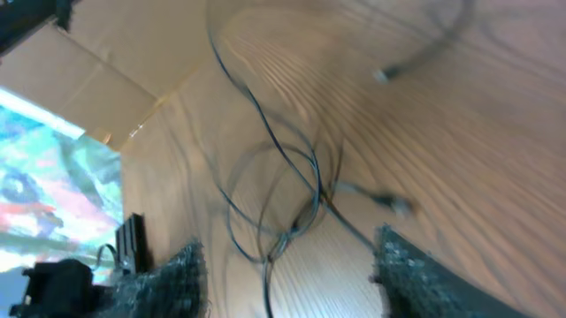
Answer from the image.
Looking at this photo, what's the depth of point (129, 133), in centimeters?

It's roughly 86.5 centimeters from the lens.

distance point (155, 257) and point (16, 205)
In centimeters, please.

Approximately 65.2 centimeters.

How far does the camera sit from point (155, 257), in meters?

It's 0.520 meters away.

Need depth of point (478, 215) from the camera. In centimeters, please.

It's 26.7 centimeters away.

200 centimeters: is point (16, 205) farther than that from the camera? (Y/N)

N

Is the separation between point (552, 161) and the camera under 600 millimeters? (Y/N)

Y

